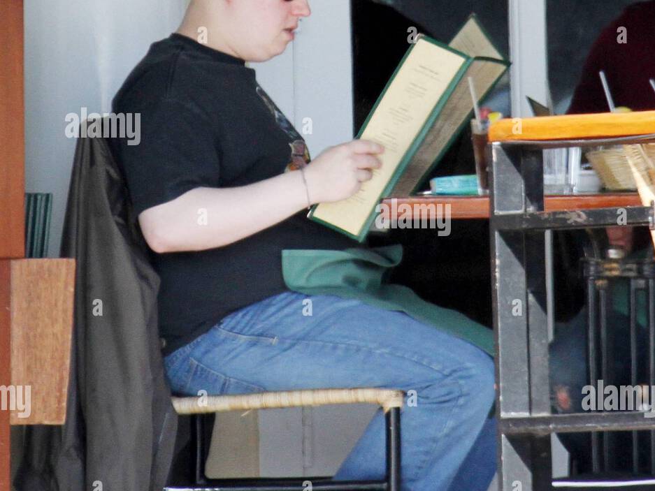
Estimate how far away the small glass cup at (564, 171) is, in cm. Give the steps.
Edge pixels: (562, 148), (562, 195)
Physical size ≈ 9.7 cm
Size in the image = 195 - 148 = 47 px
Focal length ≈ 3130 px
Distance from the camera = focal length * physical size / size in the image = 3130 * 9.7 / 47 = 646.0 cm
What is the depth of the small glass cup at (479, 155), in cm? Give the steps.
Edge pixels: (479, 119), (481, 192)
Physical size ≈ 15.3 cm
Size in the image = sqrt((481 - 479)^2 + (192 - 119)^2) = 73 px
Distance from the camera = focal length * physical size / size in the image = 3130 * 15.3 / 73 = 656.0 cm
